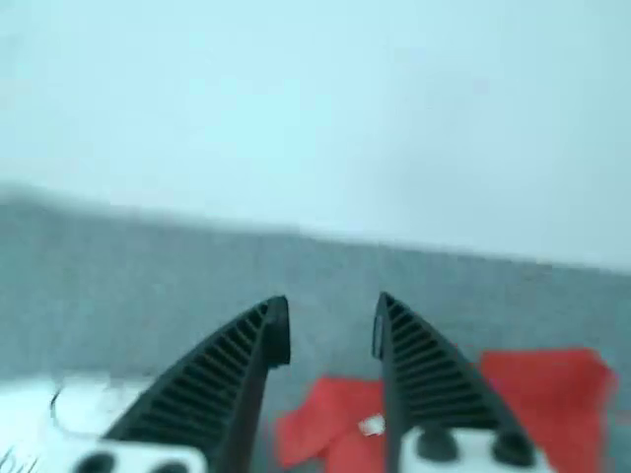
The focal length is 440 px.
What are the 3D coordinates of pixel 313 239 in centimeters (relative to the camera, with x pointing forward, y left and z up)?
(49.7, 0.1, -0.2)

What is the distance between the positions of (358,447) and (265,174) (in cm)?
25.6

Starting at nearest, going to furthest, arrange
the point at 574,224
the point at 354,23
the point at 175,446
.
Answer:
the point at 175,446 < the point at 354,23 < the point at 574,224

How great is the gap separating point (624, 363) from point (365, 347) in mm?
242

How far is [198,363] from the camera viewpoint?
102mm

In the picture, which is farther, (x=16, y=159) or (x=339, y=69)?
(x=16, y=159)

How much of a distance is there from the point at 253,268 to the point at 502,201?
10.12 inches

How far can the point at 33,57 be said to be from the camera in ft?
1.207

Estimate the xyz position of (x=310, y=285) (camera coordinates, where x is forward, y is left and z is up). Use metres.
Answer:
(0.457, 0.004, -0.049)

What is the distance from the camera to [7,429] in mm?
270

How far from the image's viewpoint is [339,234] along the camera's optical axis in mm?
490

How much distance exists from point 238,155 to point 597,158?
0.318 metres

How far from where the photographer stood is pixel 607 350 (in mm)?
423

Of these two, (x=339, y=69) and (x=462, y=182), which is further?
(x=462, y=182)

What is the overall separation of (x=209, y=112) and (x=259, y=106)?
46 mm

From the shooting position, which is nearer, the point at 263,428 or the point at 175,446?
the point at 175,446

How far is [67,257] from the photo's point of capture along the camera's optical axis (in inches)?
18.54

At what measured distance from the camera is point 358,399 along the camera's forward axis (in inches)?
15.08

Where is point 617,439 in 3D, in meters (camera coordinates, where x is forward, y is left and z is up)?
(0.369, -0.254, -0.169)

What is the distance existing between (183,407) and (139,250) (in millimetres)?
426

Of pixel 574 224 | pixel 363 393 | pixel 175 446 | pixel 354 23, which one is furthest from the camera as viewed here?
pixel 574 224

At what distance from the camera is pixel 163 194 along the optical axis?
47.3 centimetres

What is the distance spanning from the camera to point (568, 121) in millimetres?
360
